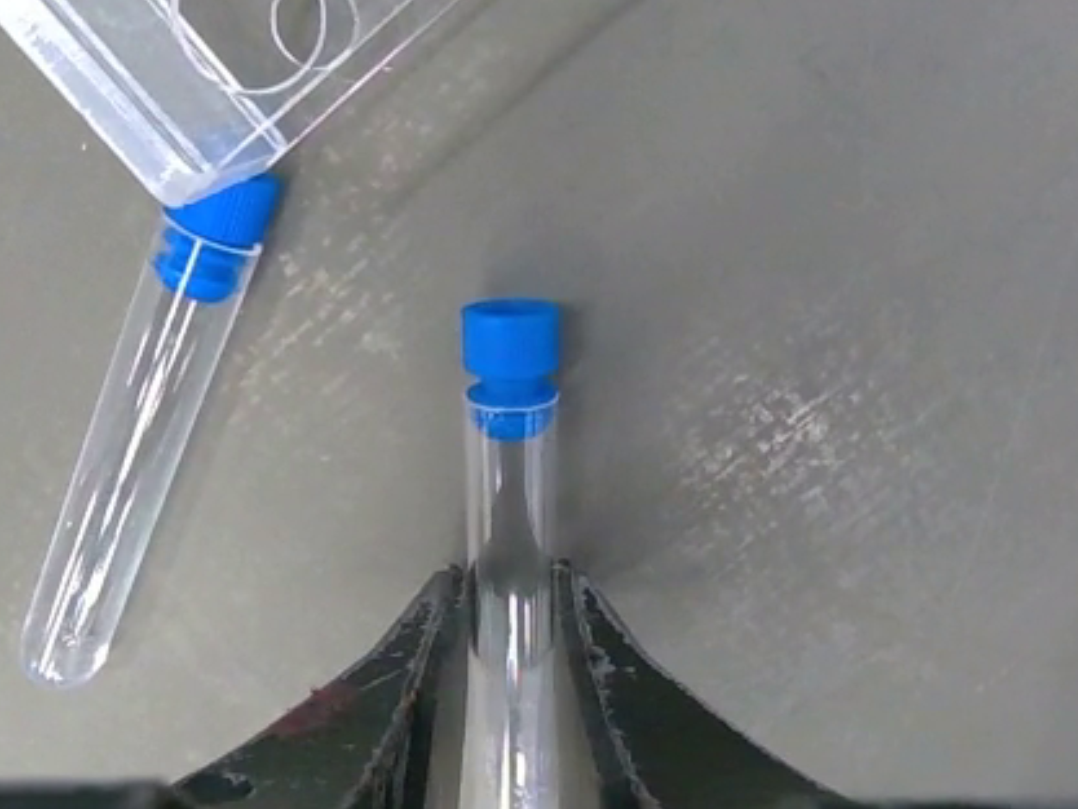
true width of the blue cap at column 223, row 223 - 1.2 centimetres.
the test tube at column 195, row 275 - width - 1.4 centimetres.
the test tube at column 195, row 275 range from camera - 13.0 centimetres.
